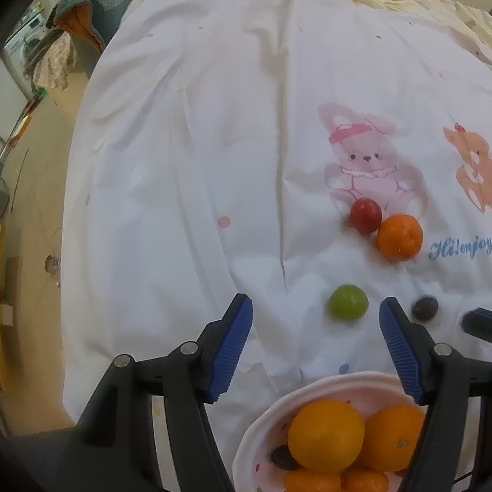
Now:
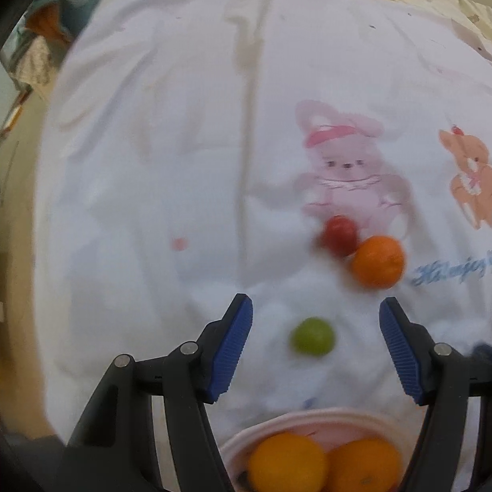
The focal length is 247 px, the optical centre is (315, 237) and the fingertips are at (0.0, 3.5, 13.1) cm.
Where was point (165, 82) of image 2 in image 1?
[196, 85]
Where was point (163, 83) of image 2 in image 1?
[194, 87]
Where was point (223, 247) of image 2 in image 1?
[264, 225]
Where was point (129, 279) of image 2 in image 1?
[174, 254]
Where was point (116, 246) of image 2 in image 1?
[161, 223]
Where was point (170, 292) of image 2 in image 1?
[216, 264]
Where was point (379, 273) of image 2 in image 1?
[400, 247]
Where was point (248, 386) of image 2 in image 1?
[287, 353]
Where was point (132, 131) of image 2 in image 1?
[170, 125]
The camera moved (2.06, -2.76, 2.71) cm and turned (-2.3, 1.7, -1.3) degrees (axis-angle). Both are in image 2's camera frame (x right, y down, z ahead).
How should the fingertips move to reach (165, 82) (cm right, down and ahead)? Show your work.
Match in image 1: (196, 85)
Lens distortion: too large to triangulate
Depth ≈ 19.1 cm
Right of the camera ≈ -16.3 cm
Down from the camera ≈ -16.9 cm
Offset = (right, down, depth) − fingertips = (-16.3, -16.9, 19.1) − (0.0, 3.5, 13.1) = (-16.3, -20.4, 6.0) cm
Between the fingers? no
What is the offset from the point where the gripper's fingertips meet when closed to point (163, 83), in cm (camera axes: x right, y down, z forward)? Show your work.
Match in image 1: (194, 87)
Lens distortion: too large to triangulate
Depth ≈ 19.0 cm
Right of the camera ≈ -16.6 cm
Down from the camera ≈ -16.8 cm
Offset = (right, down, depth) − fingertips = (-16.6, -16.8, 19.0) − (0.0, 3.5, 13.1) = (-16.6, -20.3, 5.9) cm
Between the fingers? no
